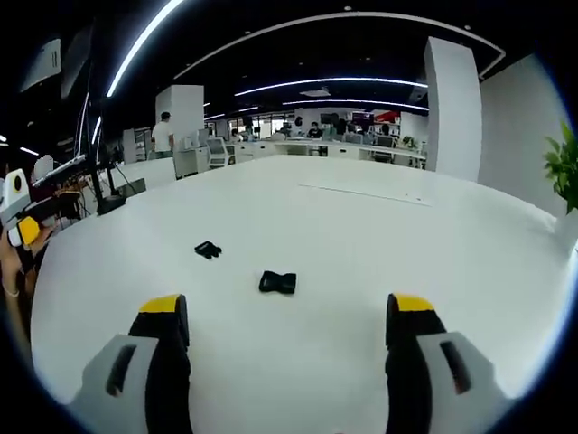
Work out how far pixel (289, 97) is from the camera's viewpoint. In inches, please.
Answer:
Close to 195.4 in.
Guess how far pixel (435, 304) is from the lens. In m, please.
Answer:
Roughly 0.117 m from the viewpoint.
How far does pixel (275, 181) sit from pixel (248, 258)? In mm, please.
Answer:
About 327 mm.
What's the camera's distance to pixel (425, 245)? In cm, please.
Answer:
19.9 cm, roughly.
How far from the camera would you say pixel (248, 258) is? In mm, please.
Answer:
193 mm, roughly.
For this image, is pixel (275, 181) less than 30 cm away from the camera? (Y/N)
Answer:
N.
